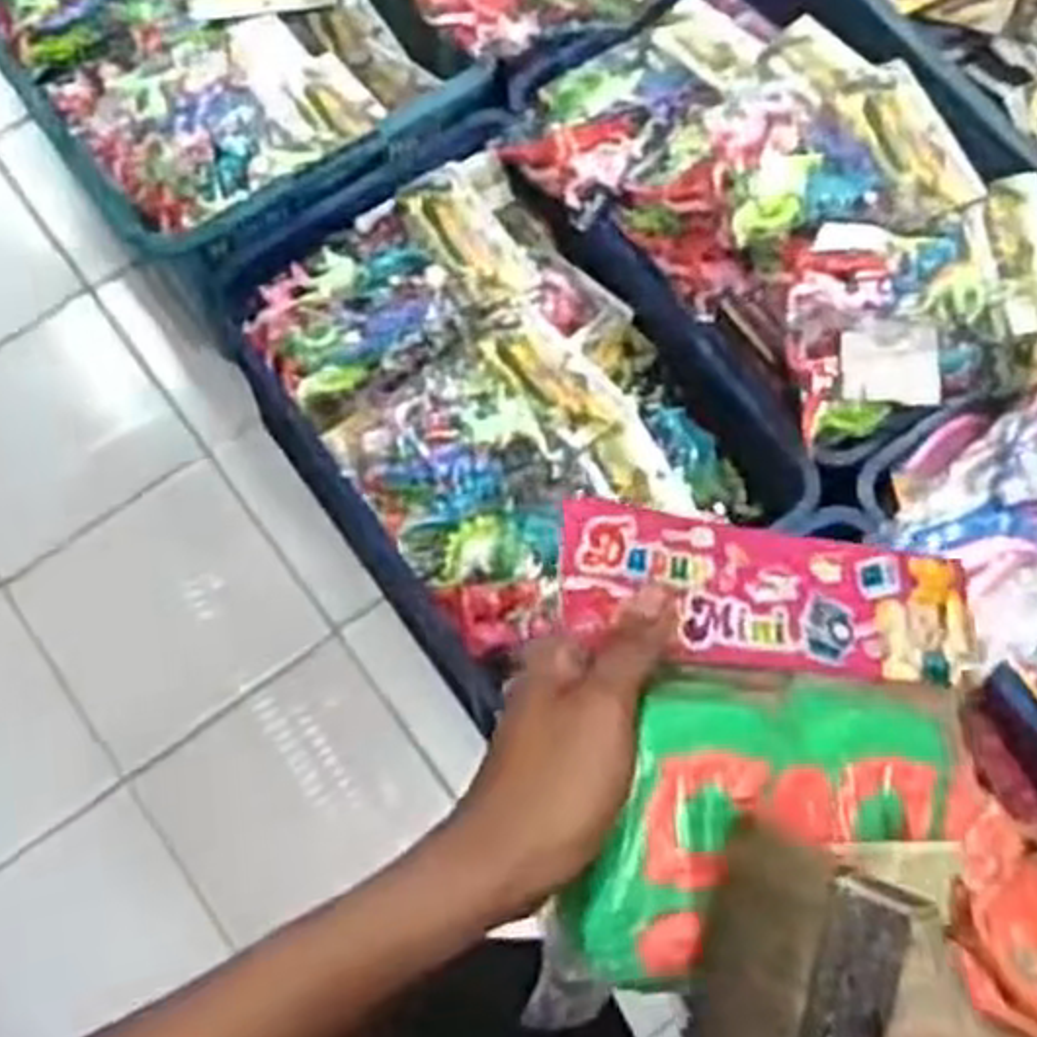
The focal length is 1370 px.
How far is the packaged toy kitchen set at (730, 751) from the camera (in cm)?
58.3
